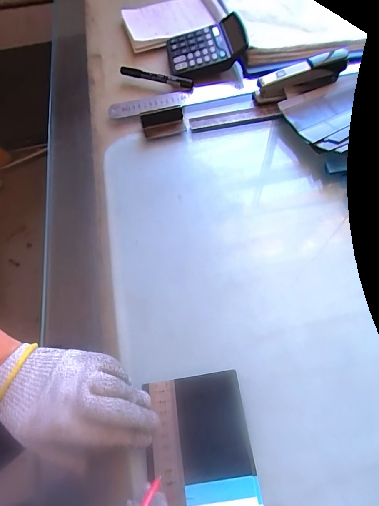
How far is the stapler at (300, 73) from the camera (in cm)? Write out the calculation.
Edge pixels: (252, 94), (348, 61)
Real span parallel to the image plane ≈ 17.6 cm
Apparent span = sqrt((348 - 252)^2 + (94 - 61)^2) = 102 px
Focal length ≈ 310 px
Depth = focal length * real span / apparent span = 310 * 17.6 / 102 = 53.5 cm
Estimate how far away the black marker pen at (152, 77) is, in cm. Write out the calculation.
Edge pixels: (120, 69), (193, 85)
Real span parallel to the image plane ≈ 14.2 cm
Apparent span = sqrt((193 - 120)^2 + (85 - 69)^2) = 75 px
Depth = focal length * real span / apparent span = 310 * 14.2 / 75 = 58.7 cm
